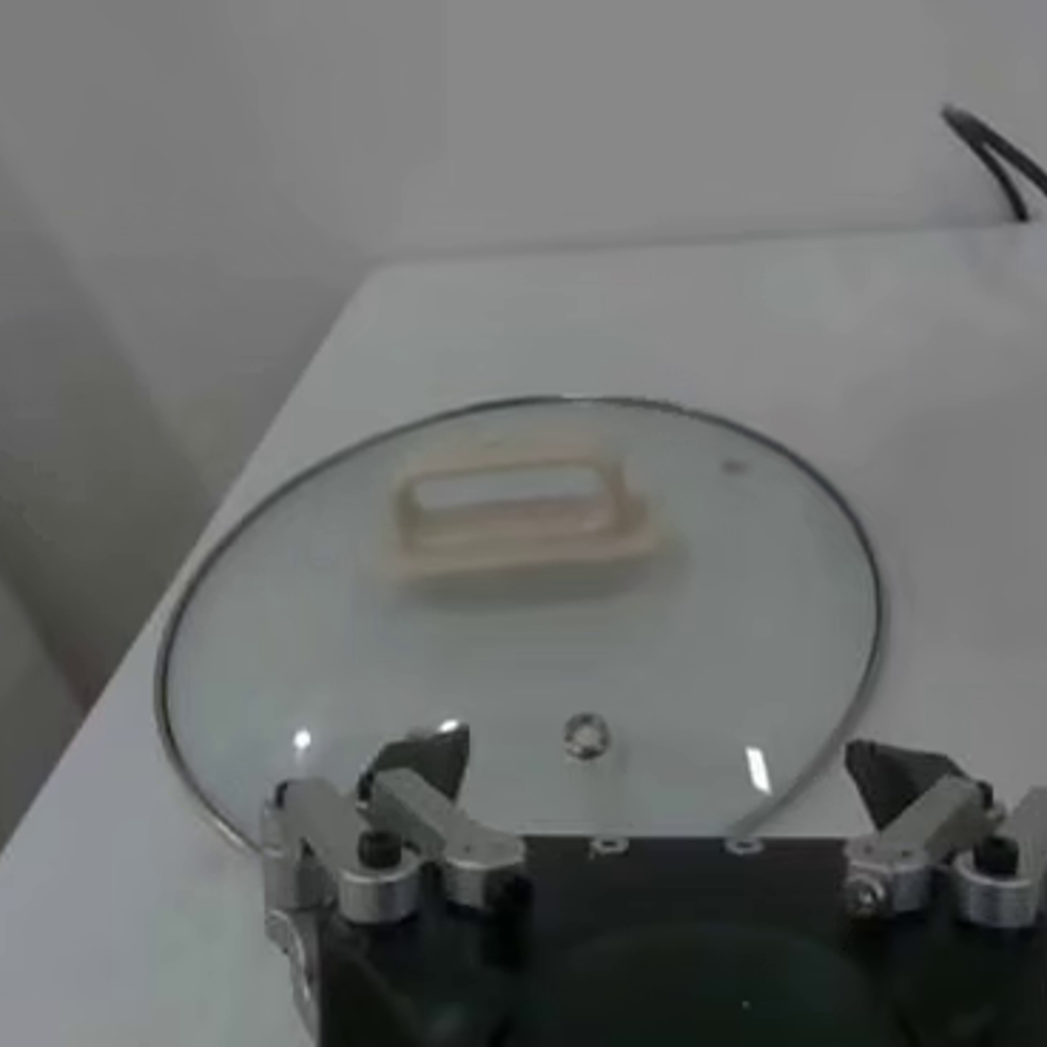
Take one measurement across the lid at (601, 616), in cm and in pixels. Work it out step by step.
Real span ≈ 27.6 cm
Opposite edges: (170, 626), (884, 610)
Span in pixels = √((884 − 170)² + (626 − 610)²) = 714 px
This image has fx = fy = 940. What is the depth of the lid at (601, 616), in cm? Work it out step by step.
Distance from the camera = focal length × real span / span in pixels = 940 × 27.6 / 714 = 36.3 cm
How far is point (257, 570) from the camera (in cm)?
38.9
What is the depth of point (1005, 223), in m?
0.628
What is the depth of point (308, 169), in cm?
61.4
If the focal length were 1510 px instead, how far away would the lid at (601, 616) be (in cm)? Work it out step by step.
Distance from the camera = focal length × real span / span in pixels = 1510 × 27.6 / 714 = 58.4 cm
